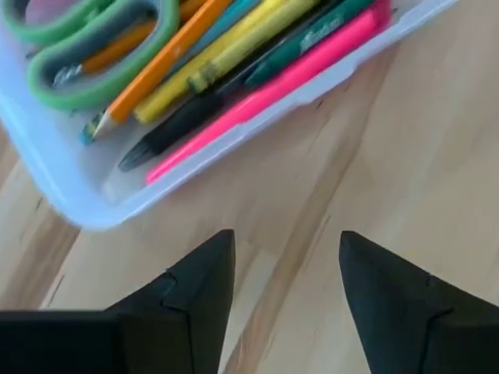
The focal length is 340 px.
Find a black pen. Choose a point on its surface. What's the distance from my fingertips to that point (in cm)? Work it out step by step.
Where the fingertips would meet: pixel (292, 248), depth ≈ 11.0 cm
Black pen: pixel (228, 91), depth ≈ 15.5 cm
Forward = object depth - fingertip depth = 15.5 - 11.0 = 4.5 cm
Right of the fingertips ≈ -2.5 cm
Down from the fingertips ≈ -6.4 cm
Distance = sqrt(forward^2 + right^2 + down^2) = sqrt(4.5^2 + (-2.5)^2 + (-6.4)^2) = 8.2 cm
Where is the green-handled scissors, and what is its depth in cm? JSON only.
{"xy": [94, 21], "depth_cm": 15.0}
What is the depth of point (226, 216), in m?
0.165
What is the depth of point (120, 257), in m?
0.163
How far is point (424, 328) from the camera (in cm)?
6.1
